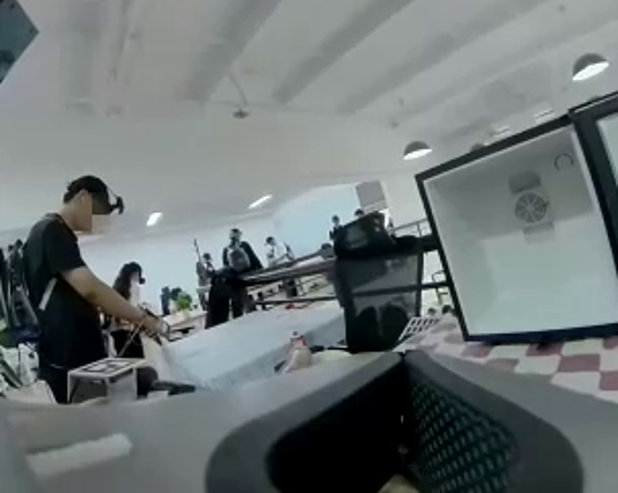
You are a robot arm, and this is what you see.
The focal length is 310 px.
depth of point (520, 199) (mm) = 735
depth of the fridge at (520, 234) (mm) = 760
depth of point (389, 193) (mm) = 5310
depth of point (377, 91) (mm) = 4751
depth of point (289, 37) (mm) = 3437
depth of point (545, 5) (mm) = 2615
